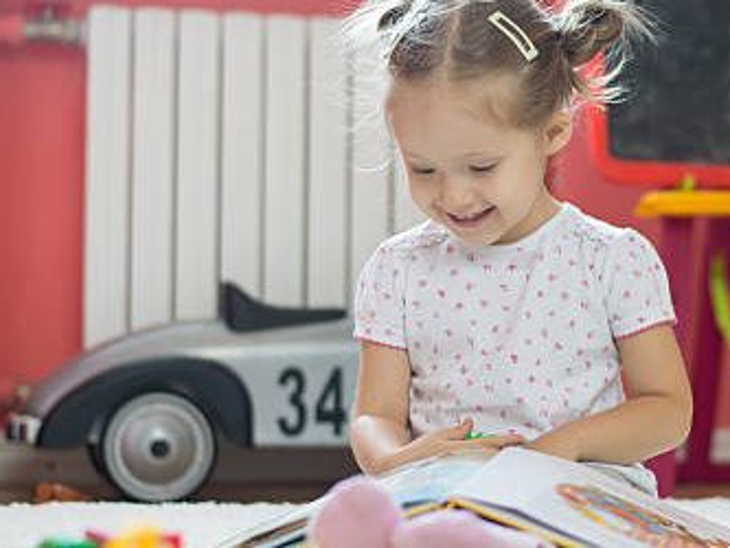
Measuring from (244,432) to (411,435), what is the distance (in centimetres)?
105

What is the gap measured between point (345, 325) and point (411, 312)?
1077 mm

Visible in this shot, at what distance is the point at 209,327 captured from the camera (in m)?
2.32

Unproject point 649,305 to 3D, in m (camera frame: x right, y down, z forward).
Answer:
(0.22, 0.02, 1.23)

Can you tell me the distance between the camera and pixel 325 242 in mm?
2486

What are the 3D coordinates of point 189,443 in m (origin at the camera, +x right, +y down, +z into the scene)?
(-0.24, 0.24, 2.27)

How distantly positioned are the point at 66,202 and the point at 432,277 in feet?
4.31

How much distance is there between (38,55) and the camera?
247cm

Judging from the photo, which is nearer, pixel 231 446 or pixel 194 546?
pixel 194 546

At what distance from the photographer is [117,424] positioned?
2.25 metres

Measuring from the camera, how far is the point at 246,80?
2474 mm

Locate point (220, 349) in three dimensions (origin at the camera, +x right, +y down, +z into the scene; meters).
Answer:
(-0.20, 0.11, 2.29)

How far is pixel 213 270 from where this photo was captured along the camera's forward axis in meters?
2.47

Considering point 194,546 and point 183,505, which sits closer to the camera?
point 194,546

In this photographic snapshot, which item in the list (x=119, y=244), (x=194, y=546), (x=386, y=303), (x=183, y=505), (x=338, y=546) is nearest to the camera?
(x=338, y=546)

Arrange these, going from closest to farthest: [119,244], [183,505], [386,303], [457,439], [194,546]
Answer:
1. [457,439]
2. [386,303]
3. [194,546]
4. [183,505]
5. [119,244]

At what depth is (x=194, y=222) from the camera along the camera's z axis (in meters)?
2.46

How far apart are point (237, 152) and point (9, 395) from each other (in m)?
0.49

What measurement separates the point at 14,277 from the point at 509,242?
1.36m

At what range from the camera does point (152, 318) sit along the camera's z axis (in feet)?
8.03

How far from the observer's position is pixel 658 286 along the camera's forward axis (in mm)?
1241

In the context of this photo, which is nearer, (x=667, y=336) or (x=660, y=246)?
(x=667, y=336)
